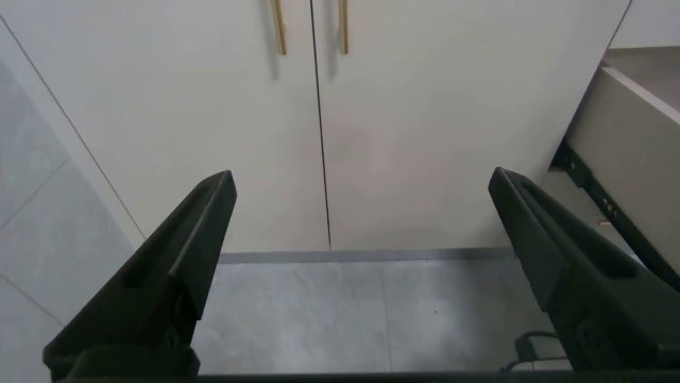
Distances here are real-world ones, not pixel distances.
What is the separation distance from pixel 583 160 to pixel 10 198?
0.875m

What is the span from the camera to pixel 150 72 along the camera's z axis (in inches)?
18.60

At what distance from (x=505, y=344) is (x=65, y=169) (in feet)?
2.908

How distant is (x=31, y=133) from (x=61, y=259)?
209 mm

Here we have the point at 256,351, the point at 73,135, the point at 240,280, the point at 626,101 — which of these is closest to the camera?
the point at 626,101

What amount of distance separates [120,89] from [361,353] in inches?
24.81

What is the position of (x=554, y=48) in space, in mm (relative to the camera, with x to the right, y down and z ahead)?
(289, -197, 462)

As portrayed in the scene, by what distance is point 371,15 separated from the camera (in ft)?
1.406

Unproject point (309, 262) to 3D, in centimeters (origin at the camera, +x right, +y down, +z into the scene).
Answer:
(-7.5, 16.8, 86.6)

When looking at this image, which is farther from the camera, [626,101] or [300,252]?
[300,252]

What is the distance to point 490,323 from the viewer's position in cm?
74.2

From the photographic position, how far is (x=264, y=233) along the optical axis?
2.331 feet

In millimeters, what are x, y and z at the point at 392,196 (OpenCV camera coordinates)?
(98, 3, 646)

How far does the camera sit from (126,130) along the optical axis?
1.760ft

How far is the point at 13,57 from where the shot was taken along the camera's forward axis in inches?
18.08

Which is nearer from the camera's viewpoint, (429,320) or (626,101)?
(626,101)

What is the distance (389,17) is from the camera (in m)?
0.430

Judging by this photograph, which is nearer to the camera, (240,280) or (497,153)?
(497,153)

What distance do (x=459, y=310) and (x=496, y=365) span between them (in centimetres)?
12.7

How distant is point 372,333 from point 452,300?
7.89 inches

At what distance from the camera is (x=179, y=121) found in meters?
0.527

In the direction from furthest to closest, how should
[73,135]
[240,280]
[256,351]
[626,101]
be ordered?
[240,280]
[256,351]
[73,135]
[626,101]

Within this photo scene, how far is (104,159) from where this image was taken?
574 millimetres
